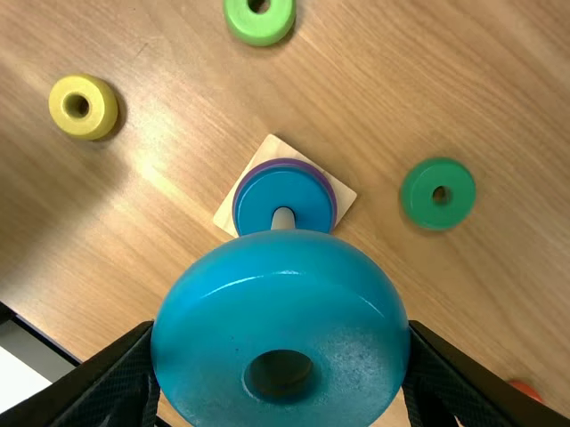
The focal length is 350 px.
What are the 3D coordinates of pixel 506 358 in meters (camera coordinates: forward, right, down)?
(0.317, 0.211, 0.134)

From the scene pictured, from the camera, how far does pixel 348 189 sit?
26.8 cm

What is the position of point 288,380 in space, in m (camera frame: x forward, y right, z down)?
(0.090, 0.002, 0.044)

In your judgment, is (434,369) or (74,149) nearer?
(434,369)

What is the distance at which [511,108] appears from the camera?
275 millimetres

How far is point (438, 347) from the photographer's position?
73 mm

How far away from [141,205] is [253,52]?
155 mm

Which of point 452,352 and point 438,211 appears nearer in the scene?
point 452,352

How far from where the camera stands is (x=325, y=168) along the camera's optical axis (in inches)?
11.23

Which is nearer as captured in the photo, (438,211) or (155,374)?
(155,374)

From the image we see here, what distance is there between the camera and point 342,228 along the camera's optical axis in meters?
0.29

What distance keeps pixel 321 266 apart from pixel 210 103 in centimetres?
23.2

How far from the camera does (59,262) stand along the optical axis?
11.84 inches

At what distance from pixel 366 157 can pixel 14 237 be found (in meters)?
0.31

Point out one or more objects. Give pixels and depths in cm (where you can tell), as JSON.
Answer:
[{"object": "dark blue ring", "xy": [268, 190]}, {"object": "light blue ring", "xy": [285, 258]}, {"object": "peg", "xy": [282, 220], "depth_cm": 20.7}, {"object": "purple ring", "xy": [283, 162]}]

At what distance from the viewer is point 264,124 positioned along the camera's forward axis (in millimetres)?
279

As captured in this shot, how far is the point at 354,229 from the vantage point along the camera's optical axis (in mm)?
295

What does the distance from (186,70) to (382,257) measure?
223 millimetres
